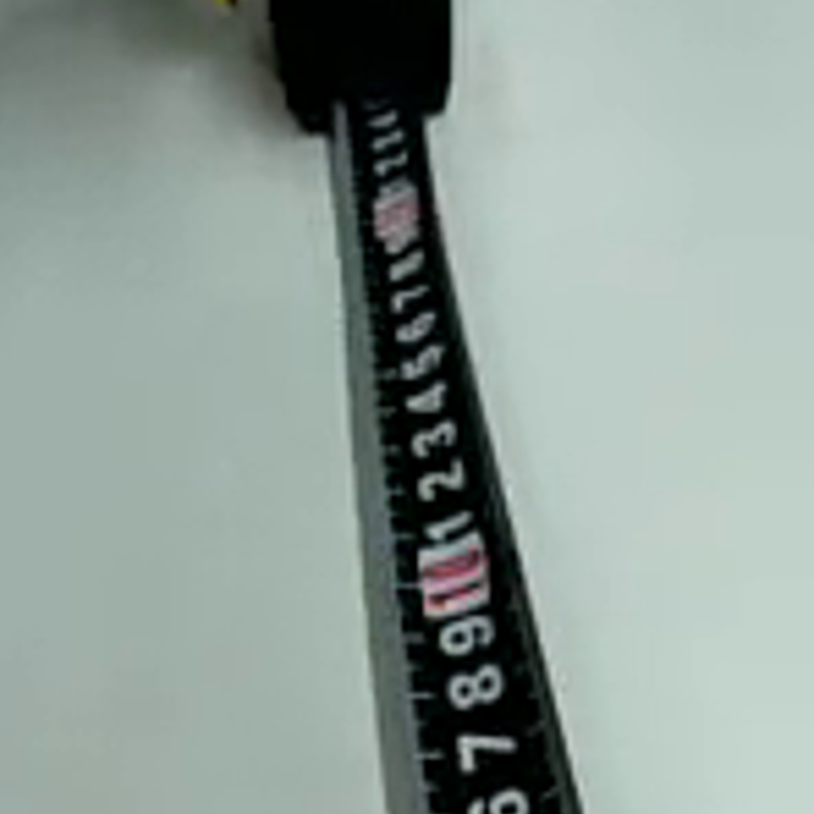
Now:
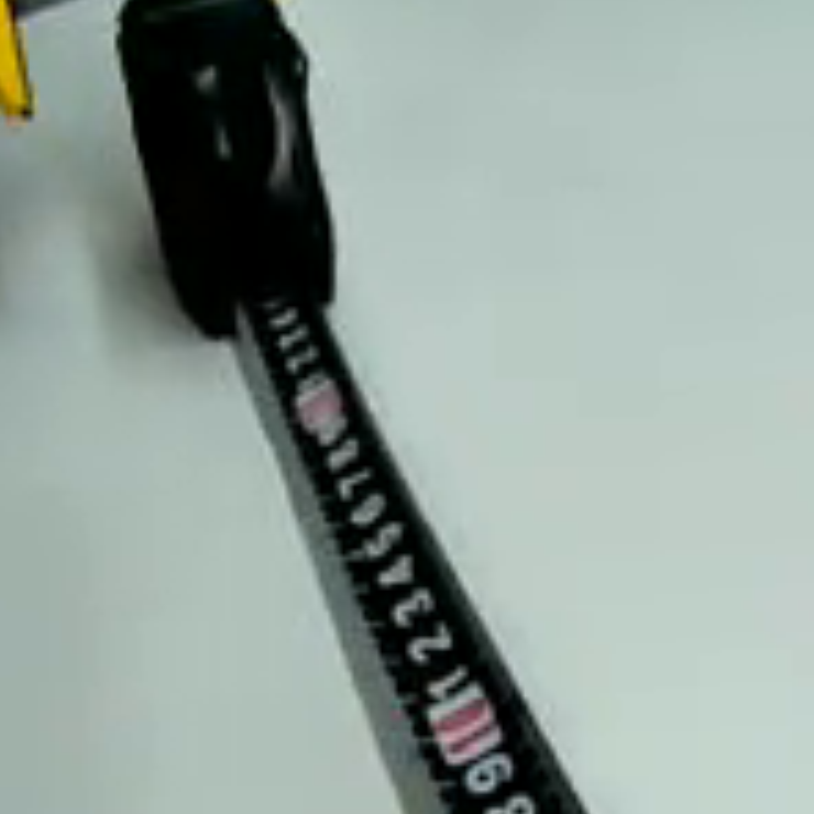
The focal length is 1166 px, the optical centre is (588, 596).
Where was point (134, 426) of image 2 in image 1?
[215, 223]
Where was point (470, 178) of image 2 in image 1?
[620, 16]
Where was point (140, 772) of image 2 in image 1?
[119, 576]
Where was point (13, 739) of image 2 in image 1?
[5, 522]
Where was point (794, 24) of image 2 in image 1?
out of view
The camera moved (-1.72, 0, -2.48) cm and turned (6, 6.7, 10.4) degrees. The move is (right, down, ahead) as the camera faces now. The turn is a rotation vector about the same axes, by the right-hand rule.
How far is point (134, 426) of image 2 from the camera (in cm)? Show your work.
In image 1: (215, 223)
Lens distortion: too large to triangulate
Estimated depth ≈ 26.8 cm
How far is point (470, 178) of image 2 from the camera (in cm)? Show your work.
In image 1: (620, 16)
Lens distortion: too large to triangulate
Estimated depth ≈ 33.4 cm
